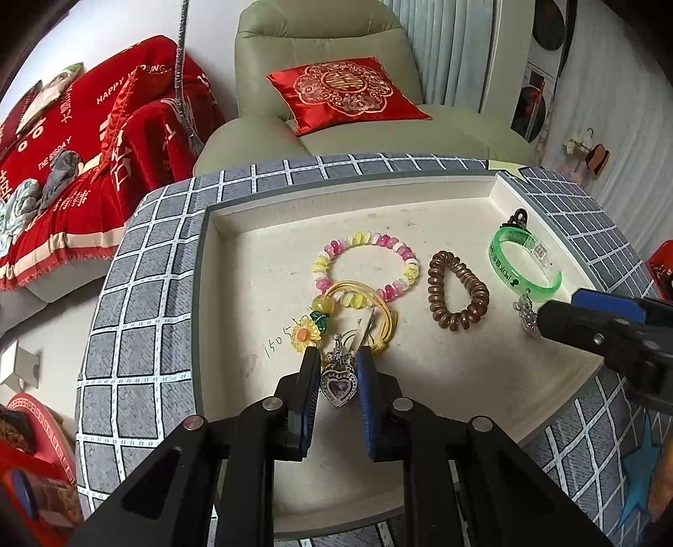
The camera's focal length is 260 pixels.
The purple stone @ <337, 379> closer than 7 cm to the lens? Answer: No.
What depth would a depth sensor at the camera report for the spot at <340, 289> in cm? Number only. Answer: 15.7
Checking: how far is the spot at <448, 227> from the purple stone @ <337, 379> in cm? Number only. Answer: 16.1
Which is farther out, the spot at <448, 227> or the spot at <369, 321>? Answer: spot at <448, 227>
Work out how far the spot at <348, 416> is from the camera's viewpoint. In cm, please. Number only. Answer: 12.1
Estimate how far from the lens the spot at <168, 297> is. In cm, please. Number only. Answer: 16.6
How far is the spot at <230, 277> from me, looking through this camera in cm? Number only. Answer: 17.4
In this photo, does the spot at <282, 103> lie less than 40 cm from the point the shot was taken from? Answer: No.
